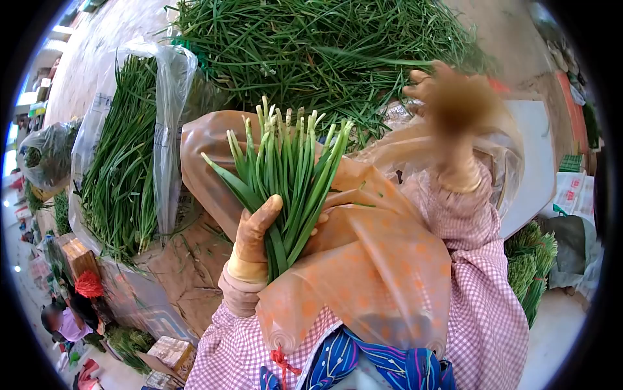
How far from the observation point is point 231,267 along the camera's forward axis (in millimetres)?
248

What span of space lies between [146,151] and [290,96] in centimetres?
44.8

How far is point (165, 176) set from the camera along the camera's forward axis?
342 millimetres

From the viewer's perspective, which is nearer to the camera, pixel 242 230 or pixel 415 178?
pixel 242 230

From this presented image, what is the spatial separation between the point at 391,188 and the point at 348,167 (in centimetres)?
8.6

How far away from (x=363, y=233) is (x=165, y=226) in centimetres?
41.8

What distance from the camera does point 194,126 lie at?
236 mm

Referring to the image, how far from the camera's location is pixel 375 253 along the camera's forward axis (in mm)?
190

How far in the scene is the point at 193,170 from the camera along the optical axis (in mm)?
243

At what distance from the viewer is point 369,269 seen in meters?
0.193

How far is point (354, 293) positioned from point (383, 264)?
43 mm

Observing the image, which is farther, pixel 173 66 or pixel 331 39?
pixel 331 39

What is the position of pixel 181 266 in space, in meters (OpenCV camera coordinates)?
(-0.581, 0.324, 0.759)

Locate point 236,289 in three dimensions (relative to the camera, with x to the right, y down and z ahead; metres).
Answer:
(-0.097, 0.128, 0.243)

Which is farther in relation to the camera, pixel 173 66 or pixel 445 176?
pixel 173 66

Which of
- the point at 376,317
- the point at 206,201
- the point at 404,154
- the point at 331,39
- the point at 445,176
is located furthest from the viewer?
the point at 331,39

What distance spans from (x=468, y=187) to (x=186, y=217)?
628 millimetres

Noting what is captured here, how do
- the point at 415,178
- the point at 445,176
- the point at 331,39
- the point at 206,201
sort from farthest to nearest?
the point at 331,39, the point at 415,178, the point at 206,201, the point at 445,176

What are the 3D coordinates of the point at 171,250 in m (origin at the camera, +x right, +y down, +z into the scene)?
(-0.617, 0.245, 0.739)

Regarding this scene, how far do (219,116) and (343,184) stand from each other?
0.750 feet

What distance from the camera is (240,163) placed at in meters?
0.224

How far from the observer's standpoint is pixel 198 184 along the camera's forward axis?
0.841 ft

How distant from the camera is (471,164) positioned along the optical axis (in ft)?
0.573
